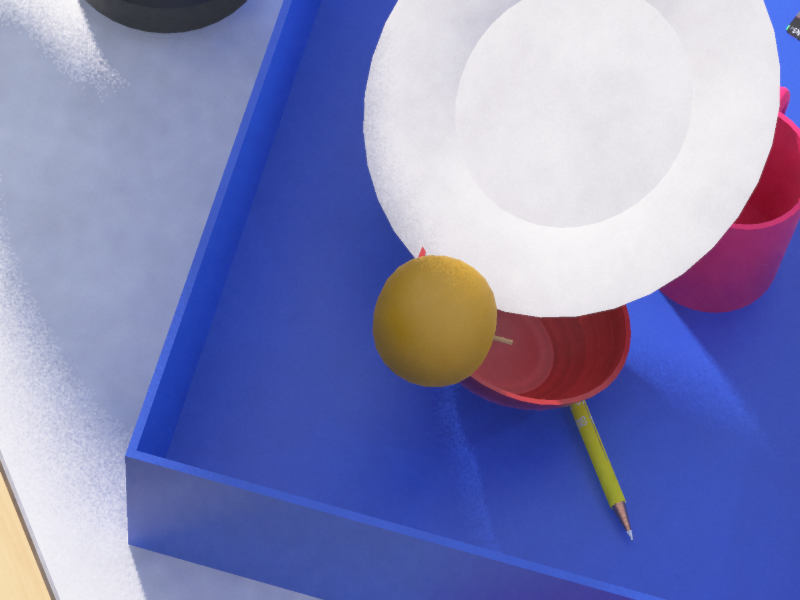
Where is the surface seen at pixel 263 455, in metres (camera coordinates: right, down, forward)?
(-0.075, 0.085, 1.545)

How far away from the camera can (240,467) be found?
154.1 cm

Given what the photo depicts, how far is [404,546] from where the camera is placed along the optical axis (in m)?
1.418

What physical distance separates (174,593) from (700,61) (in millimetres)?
398

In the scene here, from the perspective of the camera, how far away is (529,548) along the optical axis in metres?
1.532

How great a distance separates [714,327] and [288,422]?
0.249m

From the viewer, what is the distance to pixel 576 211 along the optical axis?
4.954 feet

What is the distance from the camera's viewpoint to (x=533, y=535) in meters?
1.535

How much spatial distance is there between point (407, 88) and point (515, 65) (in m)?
0.062

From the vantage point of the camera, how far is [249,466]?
1.541 meters

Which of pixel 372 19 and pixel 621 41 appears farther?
pixel 372 19

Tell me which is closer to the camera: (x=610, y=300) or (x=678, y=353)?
(x=610, y=300)

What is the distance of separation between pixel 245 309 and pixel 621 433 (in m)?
0.221

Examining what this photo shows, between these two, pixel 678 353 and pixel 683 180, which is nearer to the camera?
pixel 683 180

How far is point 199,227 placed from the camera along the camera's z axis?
1.609 metres

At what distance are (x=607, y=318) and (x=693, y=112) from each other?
0.449 ft

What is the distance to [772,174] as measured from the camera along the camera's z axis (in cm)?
159.3

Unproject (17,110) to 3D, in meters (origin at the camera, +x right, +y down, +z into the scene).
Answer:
(-0.221, -0.110, 1.634)

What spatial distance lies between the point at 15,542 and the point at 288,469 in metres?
0.787

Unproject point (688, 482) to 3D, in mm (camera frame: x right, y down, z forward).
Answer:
(159, 100, 1556)

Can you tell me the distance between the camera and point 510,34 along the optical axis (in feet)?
5.062
